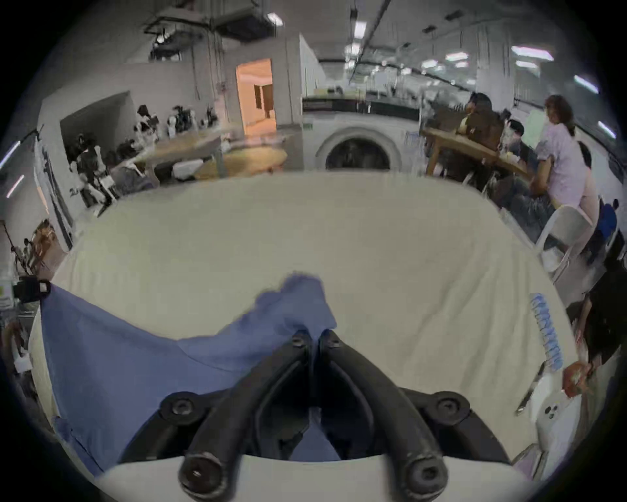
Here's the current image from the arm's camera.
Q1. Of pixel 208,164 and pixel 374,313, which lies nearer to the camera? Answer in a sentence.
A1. Of pixel 208,164 and pixel 374,313, the lower depth value goes to pixel 374,313.

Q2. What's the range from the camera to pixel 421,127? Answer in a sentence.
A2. Pixel 421,127 appears at a camera distance of 68.1 cm.

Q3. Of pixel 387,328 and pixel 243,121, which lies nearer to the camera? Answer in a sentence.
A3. Weighing pixel 387,328 against pixel 243,121 for camera distance, the nearer is pixel 387,328.

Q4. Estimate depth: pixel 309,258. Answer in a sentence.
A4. The distance from the camera to pixel 309,258 comes out to 31.7 cm.

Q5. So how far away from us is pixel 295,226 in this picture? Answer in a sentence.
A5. The camera sees pixel 295,226 at a depth of 38.7 cm.

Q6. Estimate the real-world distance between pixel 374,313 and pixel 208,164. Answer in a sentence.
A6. Measured in 3D, the distance from pixel 374,313 to pixel 208,164 is 170.3 cm.

